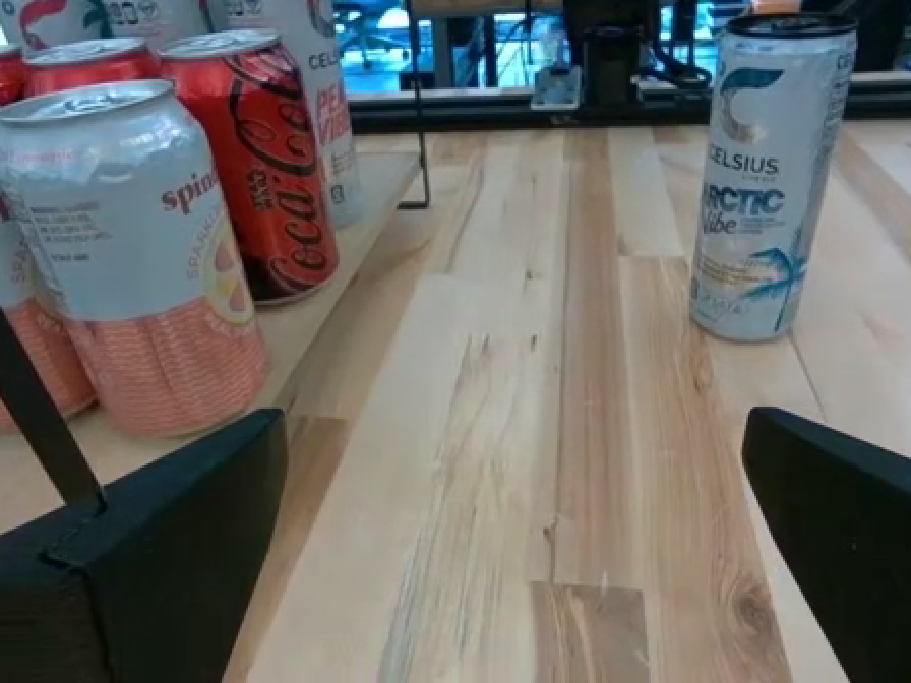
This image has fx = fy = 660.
To fit around the tall white can at (767, 175), the fingers should spread 5.7 cm.
The estimated length of the tall white can at (767, 175) is 16.6 cm.
In this photo, of the pink can at (133, 257) and the red can at (267, 165), the more distant one is the red can.
The scene depth at the tall white can at (767, 175) is 31.4 cm.
